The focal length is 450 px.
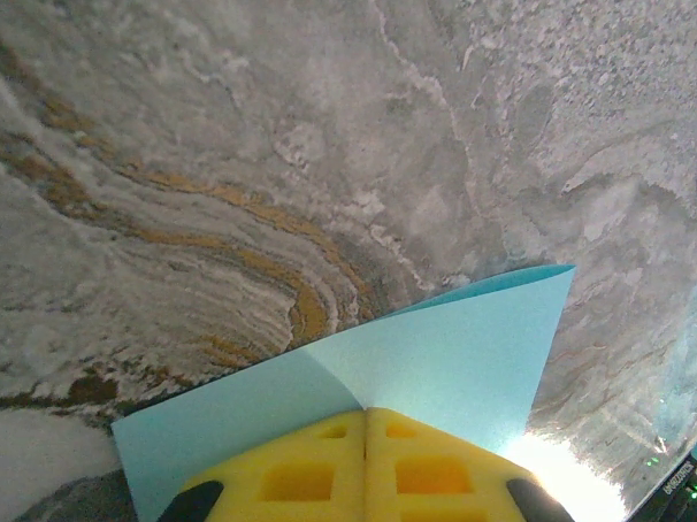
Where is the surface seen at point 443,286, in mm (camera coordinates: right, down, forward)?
(19, 5, 91)

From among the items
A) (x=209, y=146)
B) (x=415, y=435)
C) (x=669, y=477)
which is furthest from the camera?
(x=669, y=477)

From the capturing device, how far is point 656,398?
23.3 cm

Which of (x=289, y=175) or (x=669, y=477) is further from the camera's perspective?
(x=669, y=477)

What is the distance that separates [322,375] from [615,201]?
0.309 feet

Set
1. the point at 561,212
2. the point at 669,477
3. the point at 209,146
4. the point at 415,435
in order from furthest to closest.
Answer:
the point at 669,477 > the point at 561,212 > the point at 415,435 > the point at 209,146

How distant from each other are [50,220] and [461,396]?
0.093m

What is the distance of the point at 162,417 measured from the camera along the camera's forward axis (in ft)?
0.210

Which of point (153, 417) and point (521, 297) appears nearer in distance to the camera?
point (153, 417)

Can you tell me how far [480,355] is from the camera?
0.106 meters

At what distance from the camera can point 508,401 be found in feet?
0.411

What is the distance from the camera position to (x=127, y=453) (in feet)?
0.206

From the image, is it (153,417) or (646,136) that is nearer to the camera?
(153,417)

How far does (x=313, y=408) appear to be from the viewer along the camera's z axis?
8.0 cm

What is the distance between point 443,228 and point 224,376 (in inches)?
1.81

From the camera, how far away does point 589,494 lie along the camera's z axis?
0.233m

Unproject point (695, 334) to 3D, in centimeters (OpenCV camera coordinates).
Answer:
(18.0, 3.8, 22.9)

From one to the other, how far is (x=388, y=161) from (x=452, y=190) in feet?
0.056

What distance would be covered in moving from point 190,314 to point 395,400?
0.165 ft

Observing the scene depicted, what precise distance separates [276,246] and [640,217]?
0.120 m

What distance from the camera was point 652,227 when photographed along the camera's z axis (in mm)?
141

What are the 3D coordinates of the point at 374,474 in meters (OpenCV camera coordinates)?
(0.004, 0.031, 0.064)

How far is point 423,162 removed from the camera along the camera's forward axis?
0.245ft
